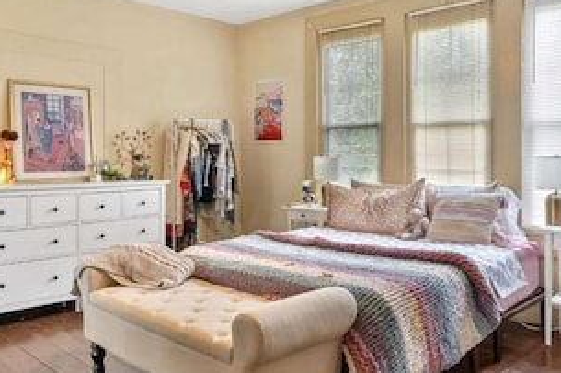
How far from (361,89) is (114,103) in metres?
2.21

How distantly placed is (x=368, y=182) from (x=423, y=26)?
52.8 inches

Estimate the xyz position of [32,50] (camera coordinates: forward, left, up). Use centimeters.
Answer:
(415, 199, 110)

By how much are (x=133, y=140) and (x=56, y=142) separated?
750 millimetres

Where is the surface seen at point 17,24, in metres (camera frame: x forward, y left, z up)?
(4.07, 2.08, 1.28)

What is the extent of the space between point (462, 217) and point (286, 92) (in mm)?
2459

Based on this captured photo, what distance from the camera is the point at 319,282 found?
2.44m

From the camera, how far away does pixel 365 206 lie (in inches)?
156

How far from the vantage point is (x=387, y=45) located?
454 centimetres

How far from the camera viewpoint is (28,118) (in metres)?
4.14

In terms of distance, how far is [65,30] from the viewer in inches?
171

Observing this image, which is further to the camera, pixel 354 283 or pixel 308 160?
pixel 308 160

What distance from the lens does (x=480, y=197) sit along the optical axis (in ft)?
11.6

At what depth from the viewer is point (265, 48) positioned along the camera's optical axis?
552cm

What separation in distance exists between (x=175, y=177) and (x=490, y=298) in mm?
3154

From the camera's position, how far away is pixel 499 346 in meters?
3.19

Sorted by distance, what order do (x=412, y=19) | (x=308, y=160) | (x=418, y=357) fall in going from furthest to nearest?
(x=308, y=160) → (x=412, y=19) → (x=418, y=357)

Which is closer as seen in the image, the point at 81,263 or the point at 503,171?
the point at 81,263

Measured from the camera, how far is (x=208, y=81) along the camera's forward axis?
18.1 ft

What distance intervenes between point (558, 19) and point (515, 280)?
183 centimetres

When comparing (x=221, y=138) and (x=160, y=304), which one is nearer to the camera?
(x=160, y=304)

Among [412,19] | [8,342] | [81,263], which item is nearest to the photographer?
[81,263]

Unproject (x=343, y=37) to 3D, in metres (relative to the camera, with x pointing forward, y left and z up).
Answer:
(4.84, -0.56, 1.37)
